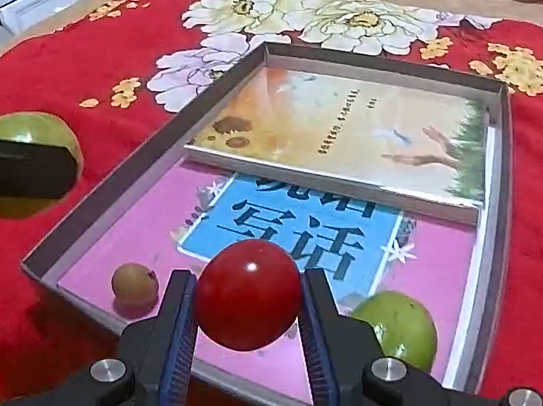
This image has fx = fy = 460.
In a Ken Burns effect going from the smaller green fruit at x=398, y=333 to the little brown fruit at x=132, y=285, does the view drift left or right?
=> left
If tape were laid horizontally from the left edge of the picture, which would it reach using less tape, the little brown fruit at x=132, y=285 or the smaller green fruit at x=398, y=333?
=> the little brown fruit
